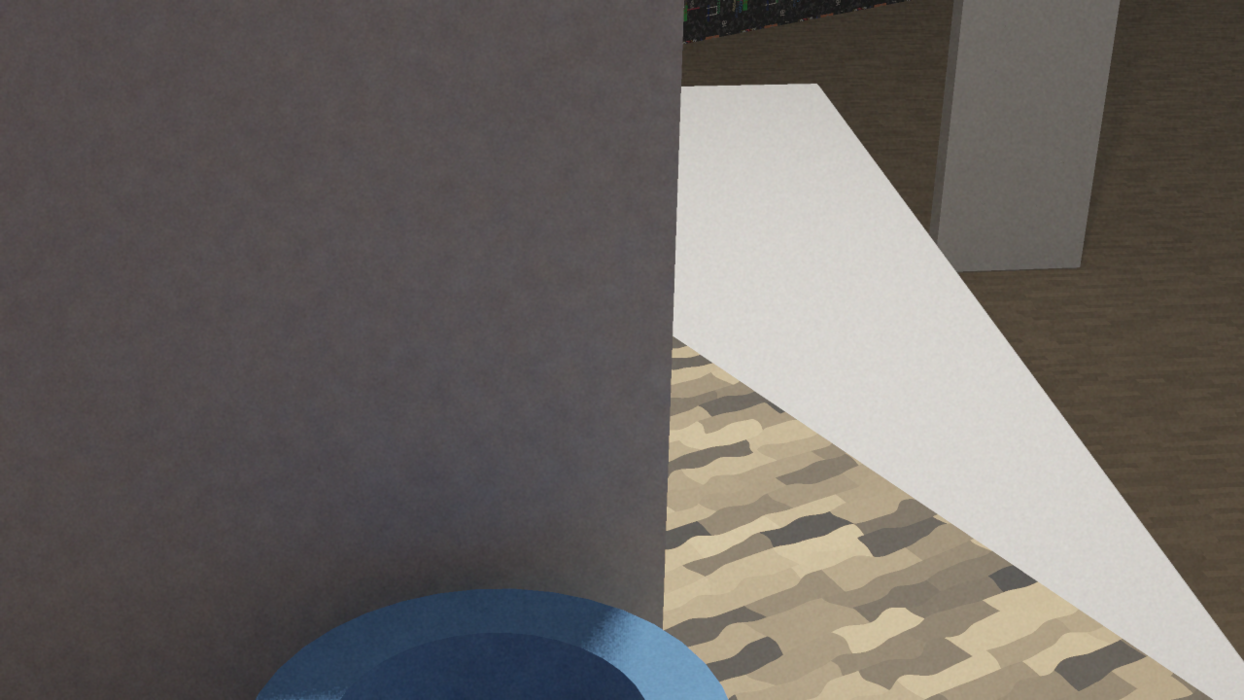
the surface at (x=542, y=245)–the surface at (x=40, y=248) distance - 11.9 centimetres
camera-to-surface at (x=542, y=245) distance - 42.0 centimetres
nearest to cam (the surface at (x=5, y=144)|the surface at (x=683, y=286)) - the surface at (x=5, y=144)
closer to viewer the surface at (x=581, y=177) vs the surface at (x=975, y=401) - the surface at (x=581, y=177)
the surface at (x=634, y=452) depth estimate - 45.2 centimetres
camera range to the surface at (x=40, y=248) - 39.3 centimetres
